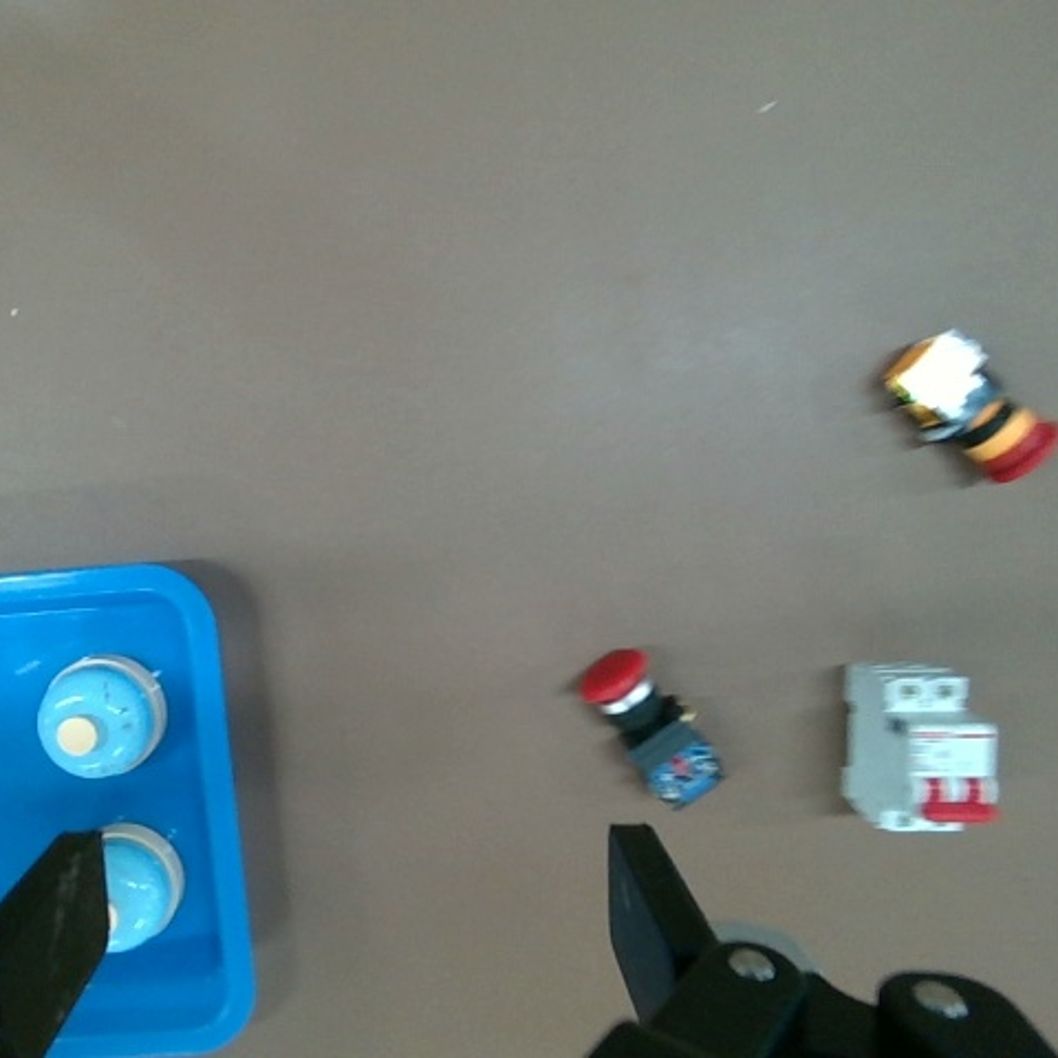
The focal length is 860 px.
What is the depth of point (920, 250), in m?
0.430
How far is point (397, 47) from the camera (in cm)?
43.3
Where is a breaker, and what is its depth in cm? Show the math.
Location: (922, 750)
Edges: (847, 748), (997, 748)
Size in the image = 997 - 847 = 150 px
Actual size ≈ 6.9 cm
Depth = focal length * actual size / size in the image = 860 * 6.9 / 150 = 39.6 cm
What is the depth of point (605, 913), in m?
0.466
